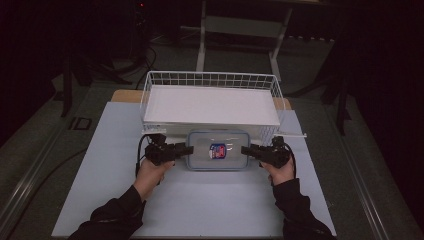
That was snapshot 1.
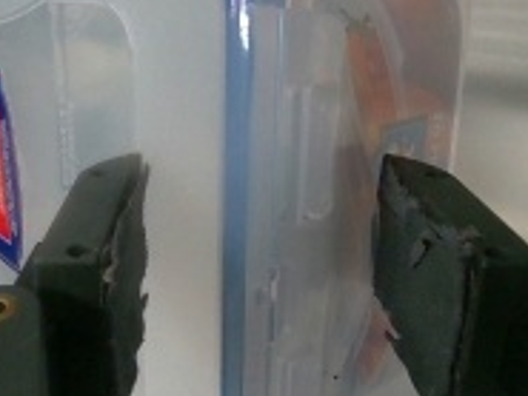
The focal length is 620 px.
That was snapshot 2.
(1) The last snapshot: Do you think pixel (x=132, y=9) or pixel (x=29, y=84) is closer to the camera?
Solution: That's pixel (x=132, y=9).
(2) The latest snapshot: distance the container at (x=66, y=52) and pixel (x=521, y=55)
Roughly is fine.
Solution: Around 15 cm, point to point.
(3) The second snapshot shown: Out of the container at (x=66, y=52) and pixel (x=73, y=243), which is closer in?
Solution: Pixel (x=73, y=243) sits closer.
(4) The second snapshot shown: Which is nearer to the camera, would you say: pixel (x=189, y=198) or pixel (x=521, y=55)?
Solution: Pixel (x=189, y=198) is nearer.
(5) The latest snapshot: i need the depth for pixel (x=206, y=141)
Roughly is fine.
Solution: Approximately 9 cm.
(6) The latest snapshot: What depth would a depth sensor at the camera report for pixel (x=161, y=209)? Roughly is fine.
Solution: 10 cm from the camera.
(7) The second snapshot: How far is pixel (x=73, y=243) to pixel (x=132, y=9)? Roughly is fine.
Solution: Somewhere around 4 cm.
